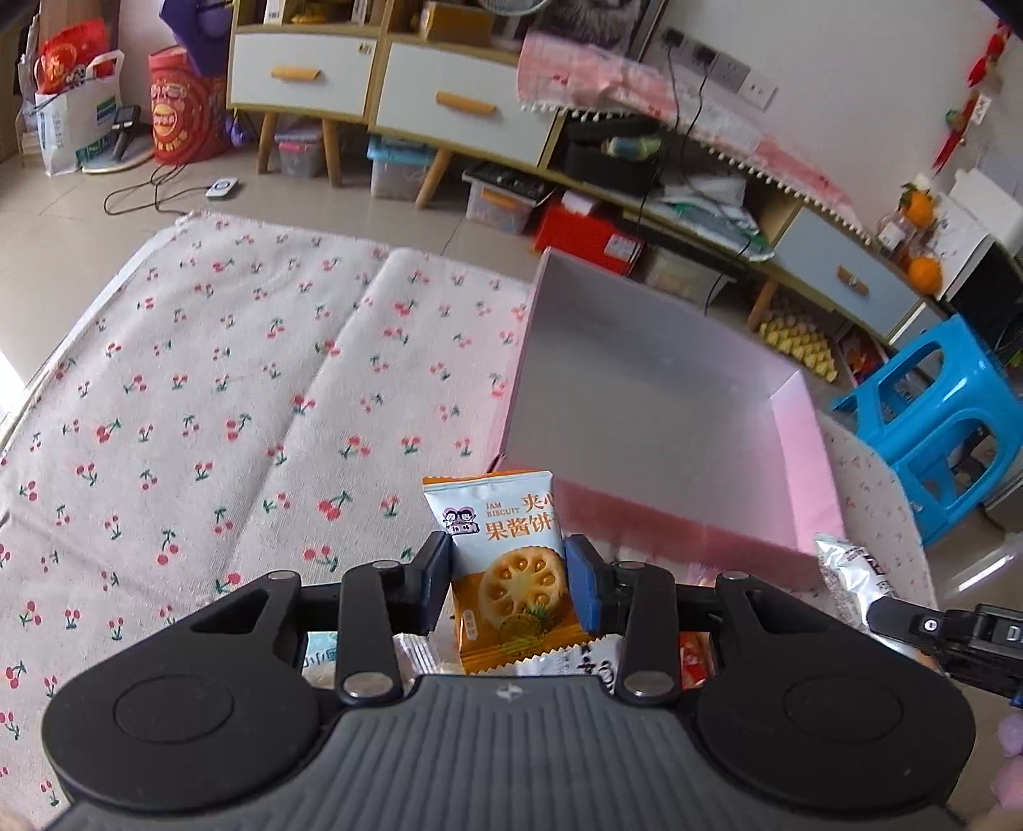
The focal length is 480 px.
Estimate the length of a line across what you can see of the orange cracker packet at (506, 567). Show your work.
Real span ≈ 5.8 cm
Opposite edges: (485, 475), (527, 657)
Span in pixels = √((527 - 485)² + (657 - 475)²) = 187 px
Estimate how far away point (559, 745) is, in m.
0.049
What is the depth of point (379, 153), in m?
0.893
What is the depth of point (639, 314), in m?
0.355
